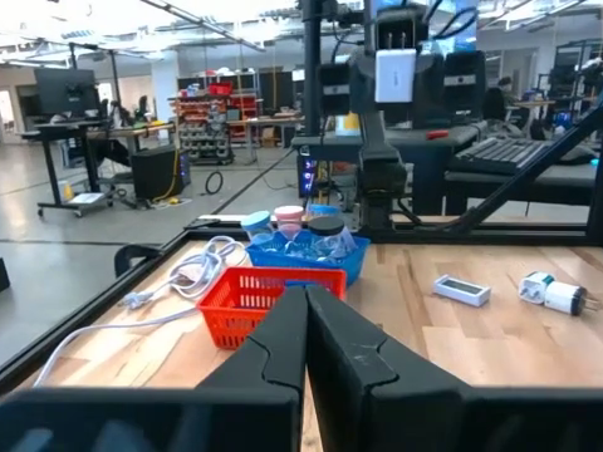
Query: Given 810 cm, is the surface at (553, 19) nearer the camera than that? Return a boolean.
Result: true
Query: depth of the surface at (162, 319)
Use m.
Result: 0.493
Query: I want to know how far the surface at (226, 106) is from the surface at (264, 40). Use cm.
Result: 87.8
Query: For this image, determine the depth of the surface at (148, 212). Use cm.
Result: 391.4
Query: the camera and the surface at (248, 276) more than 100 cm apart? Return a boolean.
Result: false
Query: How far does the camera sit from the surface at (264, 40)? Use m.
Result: 4.805
